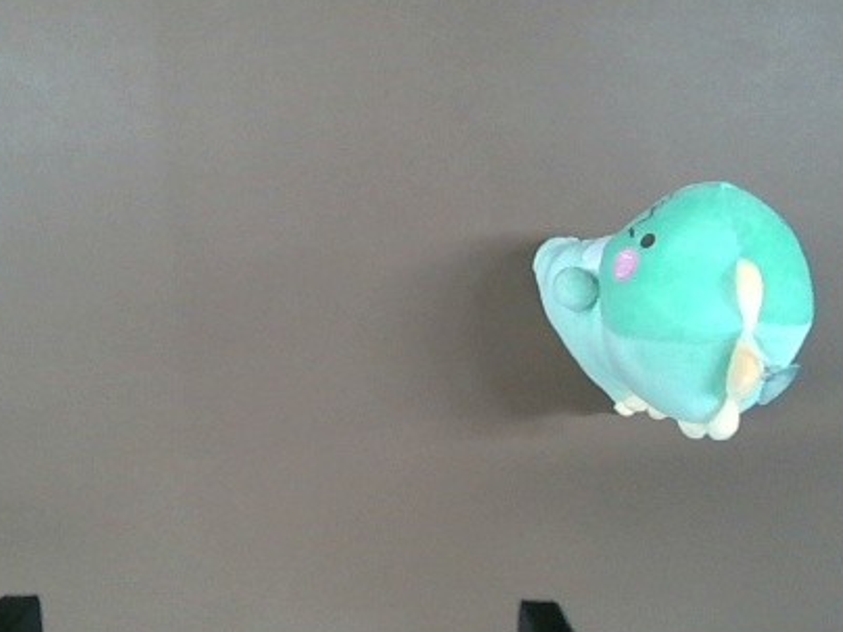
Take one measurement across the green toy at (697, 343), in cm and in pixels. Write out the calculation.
Physical span ≈ 12.3 cm
Opposite edges: (647, 211), (732, 433)
Span in the image = sqrt((732 - 647)^2 + (433 - 211)^2) = 238 px
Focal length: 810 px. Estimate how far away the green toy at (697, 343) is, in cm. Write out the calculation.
Depth = focal length * physical span / span in the image = 810 * 12.3 / 238 = 41.9 cm
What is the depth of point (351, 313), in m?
0.576
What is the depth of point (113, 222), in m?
0.567
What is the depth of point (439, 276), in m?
0.571
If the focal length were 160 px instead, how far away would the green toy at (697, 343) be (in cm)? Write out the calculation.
Depth = focal length * physical span / span in the image = 160 * 12.3 / 238 = 8.3 cm
